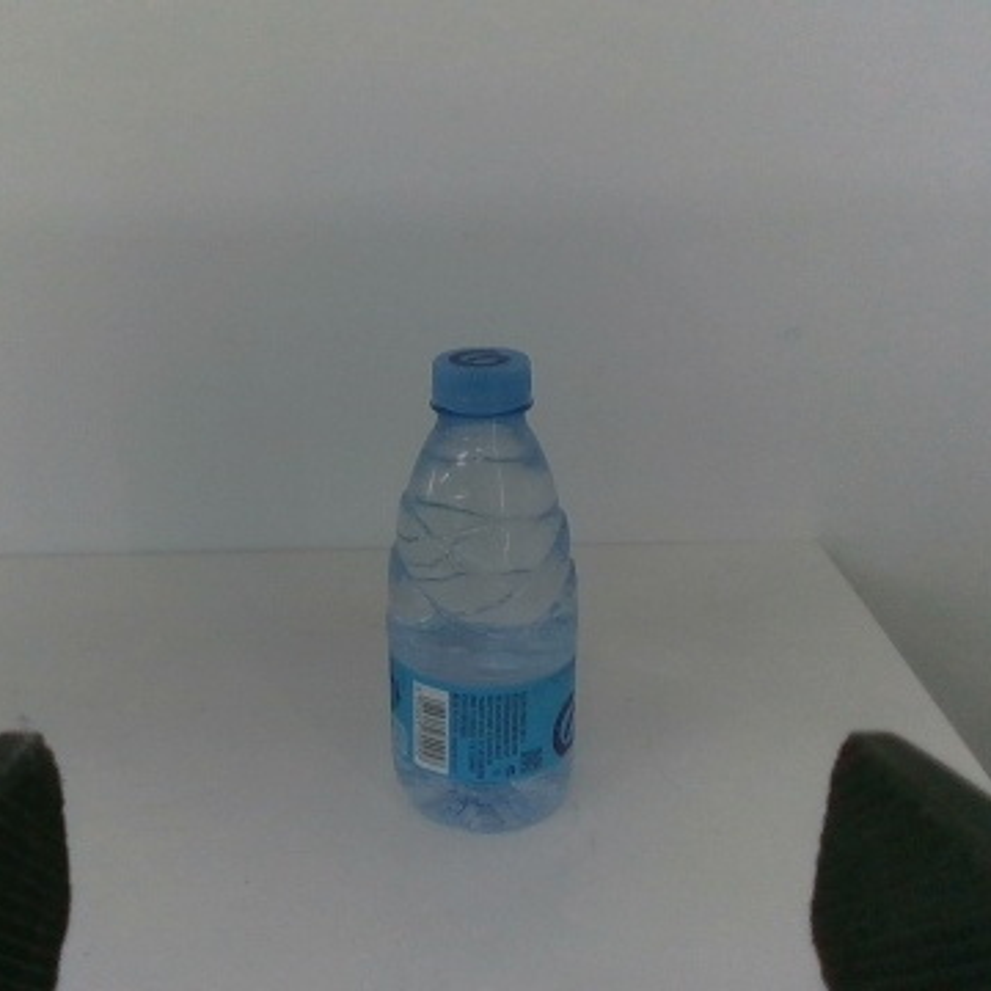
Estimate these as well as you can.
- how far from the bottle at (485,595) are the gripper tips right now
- It measures 27.8 cm.
